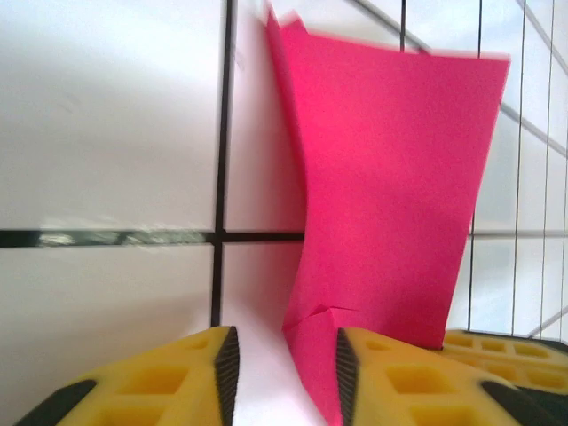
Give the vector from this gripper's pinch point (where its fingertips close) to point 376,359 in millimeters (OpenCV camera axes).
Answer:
(18, -4, -22)

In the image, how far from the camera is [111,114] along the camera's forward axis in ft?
0.279

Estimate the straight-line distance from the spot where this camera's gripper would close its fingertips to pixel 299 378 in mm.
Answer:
46

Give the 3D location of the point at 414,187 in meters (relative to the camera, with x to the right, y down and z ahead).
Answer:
(0.050, -0.010, 0.133)

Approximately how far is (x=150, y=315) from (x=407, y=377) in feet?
0.212

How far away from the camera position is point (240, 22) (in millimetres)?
109

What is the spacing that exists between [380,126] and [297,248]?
5.4 cm

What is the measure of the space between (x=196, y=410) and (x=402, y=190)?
10.3cm

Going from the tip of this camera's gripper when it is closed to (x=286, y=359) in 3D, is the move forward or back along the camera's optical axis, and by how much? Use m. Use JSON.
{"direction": "forward", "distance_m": 0.032}

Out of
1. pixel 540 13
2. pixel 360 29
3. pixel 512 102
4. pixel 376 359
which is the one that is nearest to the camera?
pixel 376 359

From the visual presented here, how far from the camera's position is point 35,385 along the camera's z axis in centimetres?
7.6

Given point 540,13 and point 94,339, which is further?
point 540,13

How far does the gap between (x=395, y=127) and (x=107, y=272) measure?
0.348 ft

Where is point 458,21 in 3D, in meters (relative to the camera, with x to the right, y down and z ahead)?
(0.109, -0.120, 0.216)

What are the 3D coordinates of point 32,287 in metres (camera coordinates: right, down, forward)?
(-0.054, 0.016, 0.075)

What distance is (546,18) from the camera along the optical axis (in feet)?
1.169

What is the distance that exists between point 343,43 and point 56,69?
0.091 m

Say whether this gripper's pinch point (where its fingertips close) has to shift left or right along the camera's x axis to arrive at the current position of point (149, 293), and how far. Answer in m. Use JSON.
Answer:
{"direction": "left", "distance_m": 0.037}

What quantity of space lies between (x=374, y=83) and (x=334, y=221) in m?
0.052

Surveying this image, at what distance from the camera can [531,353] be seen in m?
0.130

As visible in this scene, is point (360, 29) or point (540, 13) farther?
point (540, 13)

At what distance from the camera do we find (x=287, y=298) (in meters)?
0.126

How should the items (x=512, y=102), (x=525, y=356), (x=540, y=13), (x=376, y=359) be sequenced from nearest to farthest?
(x=376, y=359) → (x=525, y=356) → (x=512, y=102) → (x=540, y=13)

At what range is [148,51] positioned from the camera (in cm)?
9.1

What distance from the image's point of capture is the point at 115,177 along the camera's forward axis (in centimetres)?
8.6

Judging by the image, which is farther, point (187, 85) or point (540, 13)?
point (540, 13)

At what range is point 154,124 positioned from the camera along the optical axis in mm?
92
